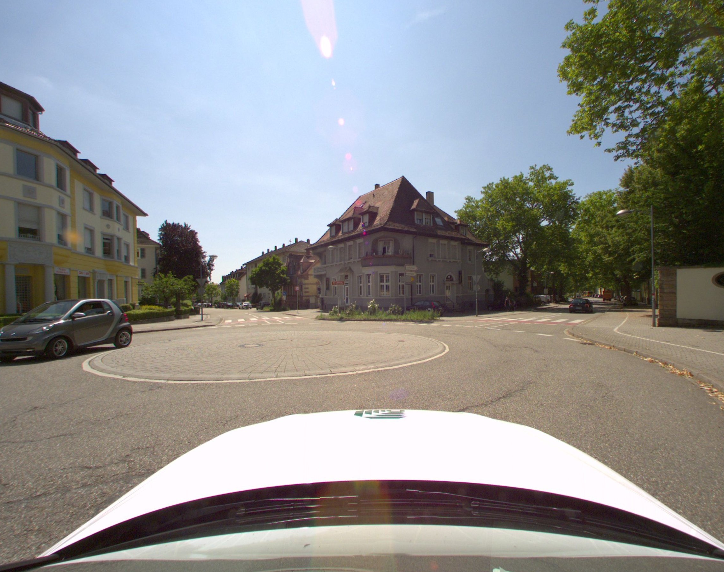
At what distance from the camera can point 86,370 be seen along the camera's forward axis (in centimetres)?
651

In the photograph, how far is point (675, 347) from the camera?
816 centimetres

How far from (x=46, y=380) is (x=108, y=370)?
2.85ft

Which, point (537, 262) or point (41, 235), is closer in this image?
point (41, 235)

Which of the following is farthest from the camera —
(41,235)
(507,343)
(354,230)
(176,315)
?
(354,230)

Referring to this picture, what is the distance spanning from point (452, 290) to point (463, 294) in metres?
4.01

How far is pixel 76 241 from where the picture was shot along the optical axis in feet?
78.6

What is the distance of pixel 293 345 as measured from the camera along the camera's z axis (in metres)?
9.73

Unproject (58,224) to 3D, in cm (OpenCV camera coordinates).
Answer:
(-1942, -389, 2091)

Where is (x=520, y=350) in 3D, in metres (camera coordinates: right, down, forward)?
(4.55, 1.81, 8.57)

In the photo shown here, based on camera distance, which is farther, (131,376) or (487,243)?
(487,243)

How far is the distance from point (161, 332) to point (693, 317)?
83.3 feet

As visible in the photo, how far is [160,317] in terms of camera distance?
2485cm

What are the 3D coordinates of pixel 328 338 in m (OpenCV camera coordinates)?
(-1.22, 1.98, 11.82)

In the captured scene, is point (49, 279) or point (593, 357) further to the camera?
point (49, 279)

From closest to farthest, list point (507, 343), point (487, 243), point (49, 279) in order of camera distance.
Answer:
point (507, 343)
point (49, 279)
point (487, 243)

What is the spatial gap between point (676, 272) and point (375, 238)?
2202 cm

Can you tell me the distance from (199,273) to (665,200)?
52.3 meters

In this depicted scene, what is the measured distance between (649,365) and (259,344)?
33.7ft

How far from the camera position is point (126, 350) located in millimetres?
9135

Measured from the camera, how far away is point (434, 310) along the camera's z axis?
86.8ft

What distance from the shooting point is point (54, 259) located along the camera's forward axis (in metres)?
20.4

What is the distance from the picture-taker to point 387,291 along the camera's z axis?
2988 cm
